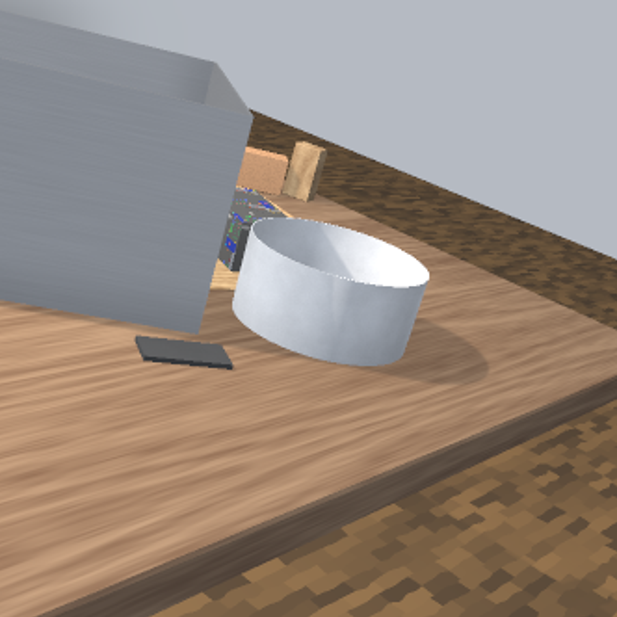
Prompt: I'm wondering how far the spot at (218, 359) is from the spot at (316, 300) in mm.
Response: 89 millimetres

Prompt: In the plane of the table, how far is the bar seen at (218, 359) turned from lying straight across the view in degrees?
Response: 20°

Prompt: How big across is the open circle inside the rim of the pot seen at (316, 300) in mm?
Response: 142 millimetres

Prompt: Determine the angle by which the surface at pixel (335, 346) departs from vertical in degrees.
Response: 1°

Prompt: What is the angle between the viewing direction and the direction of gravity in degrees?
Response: 71°

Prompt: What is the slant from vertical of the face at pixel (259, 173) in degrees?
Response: 0°

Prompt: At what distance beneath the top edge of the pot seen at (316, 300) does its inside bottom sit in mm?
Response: 57 millimetres

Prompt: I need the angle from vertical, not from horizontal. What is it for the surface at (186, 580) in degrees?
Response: 0°

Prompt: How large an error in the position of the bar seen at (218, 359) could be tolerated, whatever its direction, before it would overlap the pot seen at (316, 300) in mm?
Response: 50 millimetres

